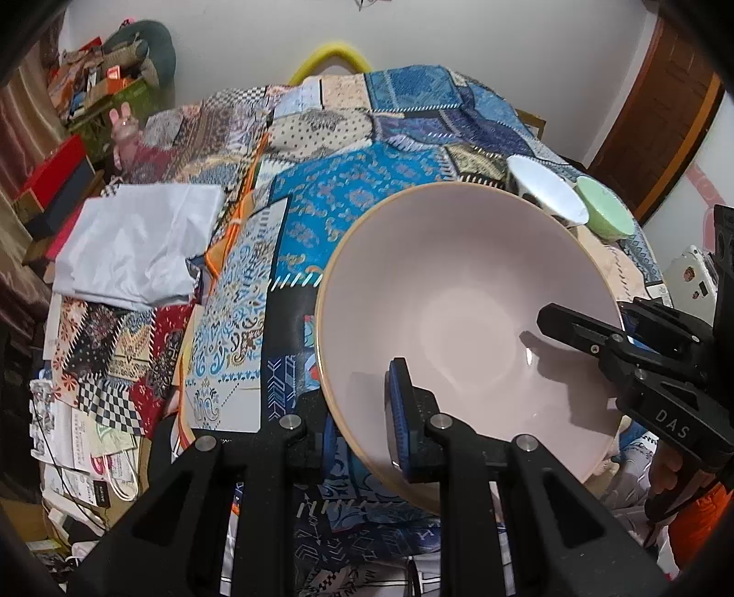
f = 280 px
What's the camera's distance to pixel 449,83? [meters] Answer: 0.602 m.
How far into the scene is pixel 458,211, counting from the camera? [meters] Answer: 0.135 m.
What's the distance from my viewpoint to pixel 392,529? [meters] Answer: 0.152 m.
Pixel 427,360: more than 0.2 m from the lens or not? Answer: No.
How much distance lies between pixel 362,427 and pixel 249,279, point to point? [meters] Answer: 0.216 m.
What's the distance to pixel 362,427 from the camera position? [meters] Answer: 0.088 m.
How far is pixel 458,211 from pixel 392,529? [meters] Answer: 0.215 m.
At what distance from the camera does pixel 249,279 appear? [meters] Answer: 0.260 m.
